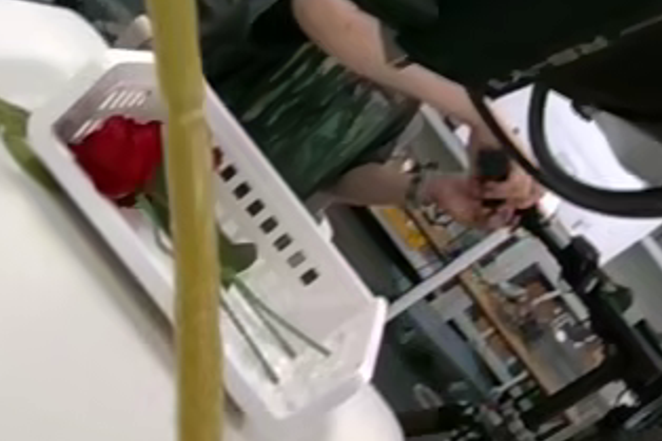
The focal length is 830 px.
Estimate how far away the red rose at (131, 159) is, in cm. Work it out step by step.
Real size ≈ 6.8 cm
Edges: (102, 122), (150, 184)
Size in the image = √((150 - 102)² + (184 - 122)²) = 78 px
Depth = focal length × real size / size in the image = 830 × 6.8 / 78 = 72.4 cm
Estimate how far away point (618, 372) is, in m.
1.22
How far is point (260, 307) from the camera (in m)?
0.93
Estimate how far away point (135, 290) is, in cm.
74.6
